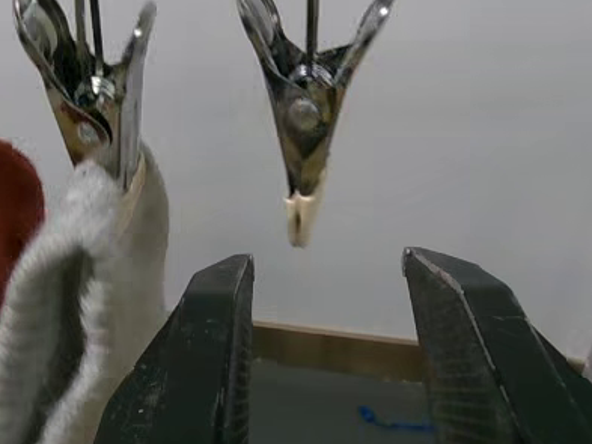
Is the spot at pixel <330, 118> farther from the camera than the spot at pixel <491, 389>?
yes
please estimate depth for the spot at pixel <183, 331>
75 mm
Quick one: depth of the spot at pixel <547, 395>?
66 mm
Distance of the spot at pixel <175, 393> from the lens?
66 mm
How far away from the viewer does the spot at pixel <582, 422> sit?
64 mm
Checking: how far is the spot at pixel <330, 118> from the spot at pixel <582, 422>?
130 mm
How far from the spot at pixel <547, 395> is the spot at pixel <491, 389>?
6 mm
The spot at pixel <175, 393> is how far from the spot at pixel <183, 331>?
10 mm
